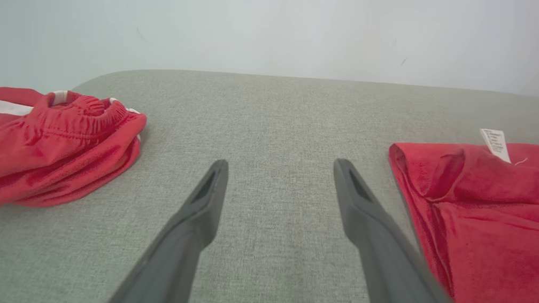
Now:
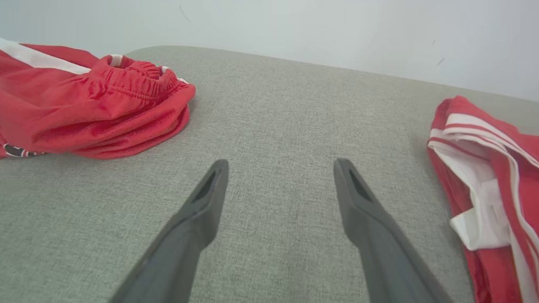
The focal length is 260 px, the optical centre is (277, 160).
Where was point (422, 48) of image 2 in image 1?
[383, 50]
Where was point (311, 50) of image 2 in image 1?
[275, 61]
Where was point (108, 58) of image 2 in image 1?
[50, 96]
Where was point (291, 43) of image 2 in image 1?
[254, 56]
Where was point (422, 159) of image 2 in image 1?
[382, 168]
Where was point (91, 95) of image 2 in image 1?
[26, 142]
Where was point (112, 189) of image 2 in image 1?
[55, 239]
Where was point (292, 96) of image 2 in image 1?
[251, 114]
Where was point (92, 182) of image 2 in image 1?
[35, 234]
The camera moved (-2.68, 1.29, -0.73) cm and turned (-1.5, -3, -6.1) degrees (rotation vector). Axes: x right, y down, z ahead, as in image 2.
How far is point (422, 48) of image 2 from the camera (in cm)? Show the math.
In image 1: (383, 50)
Lens distortion: small
Corrected for the turn = (383, 50) rotated by (1.5, 3, 6.1) degrees = (413, 52)
Parallax in x = 413 − 422 = -9 px, too small to triangulate
Estimated depth ≈ 54.9 cm
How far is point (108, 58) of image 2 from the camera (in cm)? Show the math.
In image 1: (50, 96)
Lens distortion: too large to triangulate
Estimated depth ≈ 25.9 cm
